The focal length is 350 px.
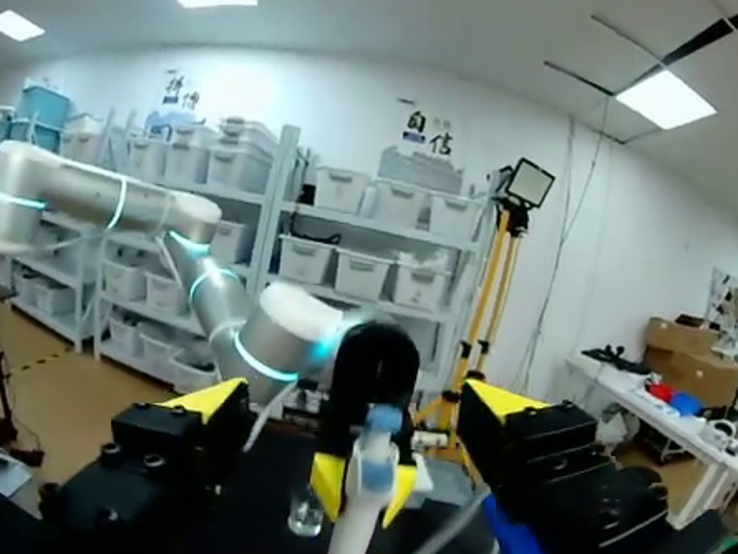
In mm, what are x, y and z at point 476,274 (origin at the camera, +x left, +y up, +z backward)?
(-589, 11, -1854)

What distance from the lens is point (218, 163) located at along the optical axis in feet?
6.021

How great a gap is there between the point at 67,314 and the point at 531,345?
3802mm

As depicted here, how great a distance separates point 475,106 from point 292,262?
1.764 meters

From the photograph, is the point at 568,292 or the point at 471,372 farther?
the point at 568,292

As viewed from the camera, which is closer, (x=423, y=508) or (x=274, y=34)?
(x=423, y=508)

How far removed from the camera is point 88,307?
2020 millimetres

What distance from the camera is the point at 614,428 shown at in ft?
6.891

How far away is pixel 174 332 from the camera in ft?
7.029

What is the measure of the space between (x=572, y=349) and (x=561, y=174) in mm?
1425

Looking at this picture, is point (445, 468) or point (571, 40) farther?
point (571, 40)

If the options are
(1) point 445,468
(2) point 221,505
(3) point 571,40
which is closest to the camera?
(2) point 221,505

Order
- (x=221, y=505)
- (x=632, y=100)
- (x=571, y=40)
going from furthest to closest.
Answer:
(x=632, y=100)
(x=571, y=40)
(x=221, y=505)

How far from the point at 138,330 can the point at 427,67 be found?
2.791 meters

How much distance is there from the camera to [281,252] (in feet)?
6.010

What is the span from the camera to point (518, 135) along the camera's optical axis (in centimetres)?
234.3

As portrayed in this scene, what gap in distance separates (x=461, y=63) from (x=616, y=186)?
1.692 meters

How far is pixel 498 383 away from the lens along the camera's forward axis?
2530 mm

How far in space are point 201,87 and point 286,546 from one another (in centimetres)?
292.3

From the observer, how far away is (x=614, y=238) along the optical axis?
245.2cm

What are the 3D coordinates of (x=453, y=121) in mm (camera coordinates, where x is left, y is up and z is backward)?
(-626, 1124, -2327)

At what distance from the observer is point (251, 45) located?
2.234 m

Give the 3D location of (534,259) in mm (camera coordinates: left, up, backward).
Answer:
(-1253, 120, -2434)
